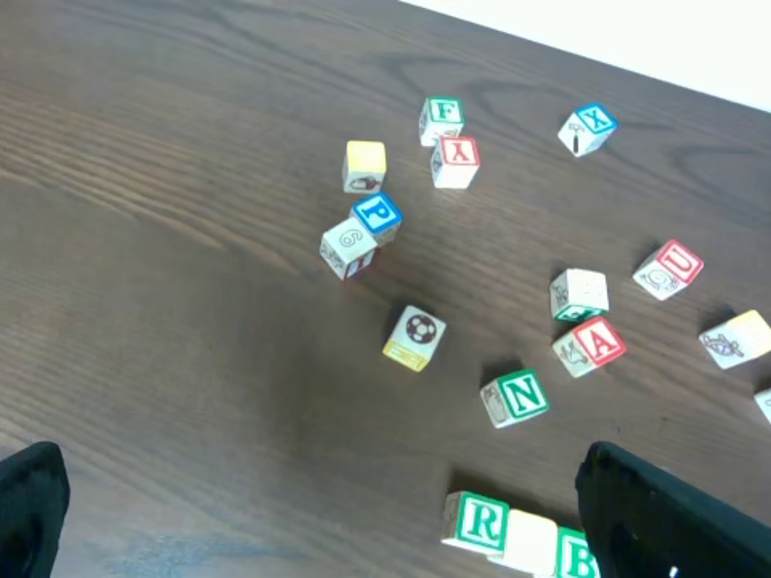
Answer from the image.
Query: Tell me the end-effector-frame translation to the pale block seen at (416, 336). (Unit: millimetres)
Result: right: 67 millimeters, then down: 112 millimeters, then forward: 234 millimeters
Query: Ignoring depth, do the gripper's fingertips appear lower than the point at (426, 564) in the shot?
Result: nope
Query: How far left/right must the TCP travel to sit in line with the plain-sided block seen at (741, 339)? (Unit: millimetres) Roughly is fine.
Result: right: 309 millimeters
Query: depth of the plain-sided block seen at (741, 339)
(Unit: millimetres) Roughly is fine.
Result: 377 millimeters
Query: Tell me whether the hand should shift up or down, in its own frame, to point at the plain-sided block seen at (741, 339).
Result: down
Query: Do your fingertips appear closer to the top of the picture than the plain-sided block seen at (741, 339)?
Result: nope
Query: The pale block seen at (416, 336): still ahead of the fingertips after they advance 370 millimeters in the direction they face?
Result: nope
